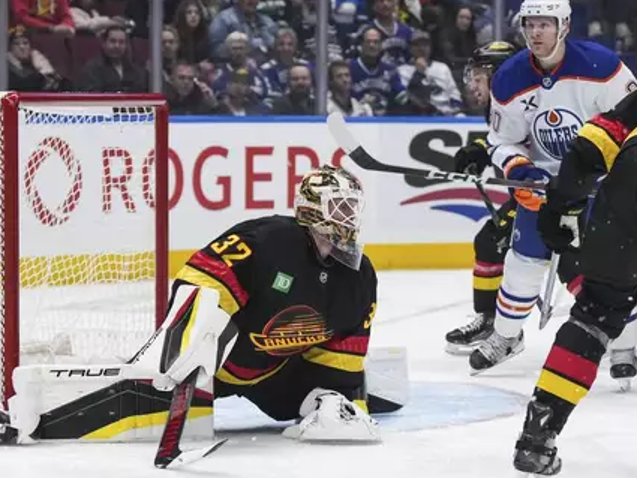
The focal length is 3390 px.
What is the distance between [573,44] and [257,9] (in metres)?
5.66

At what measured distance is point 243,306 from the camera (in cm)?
770

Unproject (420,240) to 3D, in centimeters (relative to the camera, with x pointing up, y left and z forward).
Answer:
(-1, -48, 1597)

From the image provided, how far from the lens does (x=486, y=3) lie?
53.3 feet

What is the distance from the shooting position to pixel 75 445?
7759mm

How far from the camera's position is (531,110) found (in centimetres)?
1003

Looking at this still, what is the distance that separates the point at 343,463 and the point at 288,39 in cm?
832

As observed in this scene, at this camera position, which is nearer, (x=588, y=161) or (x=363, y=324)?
(x=588, y=161)

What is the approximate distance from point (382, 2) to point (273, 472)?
898cm

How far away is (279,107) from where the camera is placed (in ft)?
50.9

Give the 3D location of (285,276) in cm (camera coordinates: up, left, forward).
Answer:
(-9, 7, 770)

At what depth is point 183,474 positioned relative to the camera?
23.5 feet

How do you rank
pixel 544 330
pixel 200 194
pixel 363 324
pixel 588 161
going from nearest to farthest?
1. pixel 588 161
2. pixel 363 324
3. pixel 544 330
4. pixel 200 194

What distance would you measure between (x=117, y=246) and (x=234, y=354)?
2.11 meters

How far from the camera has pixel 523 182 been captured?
9727 millimetres

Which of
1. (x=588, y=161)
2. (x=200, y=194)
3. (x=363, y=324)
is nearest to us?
(x=588, y=161)

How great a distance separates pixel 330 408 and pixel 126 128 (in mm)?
2589

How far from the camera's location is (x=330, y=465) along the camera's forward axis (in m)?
7.40

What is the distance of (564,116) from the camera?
390 inches

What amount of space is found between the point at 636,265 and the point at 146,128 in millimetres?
4192

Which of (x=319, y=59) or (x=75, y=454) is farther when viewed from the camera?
(x=319, y=59)

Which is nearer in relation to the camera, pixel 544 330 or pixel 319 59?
pixel 544 330

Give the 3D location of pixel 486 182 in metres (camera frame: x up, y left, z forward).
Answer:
(0.17, -0.50, 10.02)
